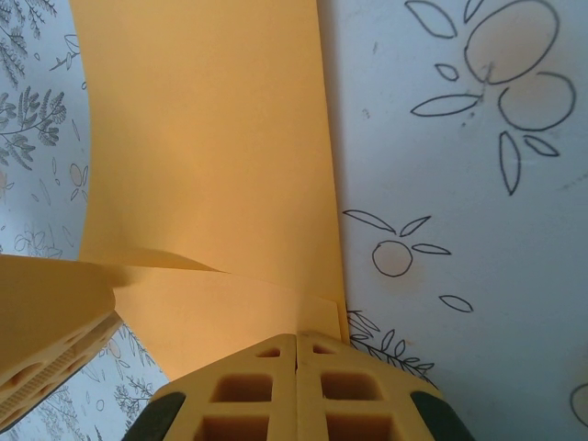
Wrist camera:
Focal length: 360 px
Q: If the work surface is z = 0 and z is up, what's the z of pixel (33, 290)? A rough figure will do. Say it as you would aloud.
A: four centimetres
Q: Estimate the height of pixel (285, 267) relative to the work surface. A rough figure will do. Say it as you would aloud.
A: zero centimetres
